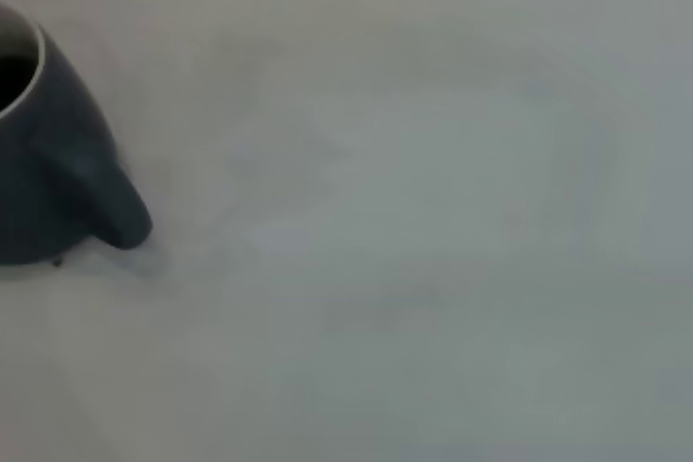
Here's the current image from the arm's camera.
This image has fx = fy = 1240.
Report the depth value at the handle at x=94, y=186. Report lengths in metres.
0.518
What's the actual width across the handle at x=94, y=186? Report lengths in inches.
1.1
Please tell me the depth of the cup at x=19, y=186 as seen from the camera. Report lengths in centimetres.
50.8
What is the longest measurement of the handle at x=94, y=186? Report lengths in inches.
2.1
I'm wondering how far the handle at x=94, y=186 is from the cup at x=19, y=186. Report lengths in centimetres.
2.9
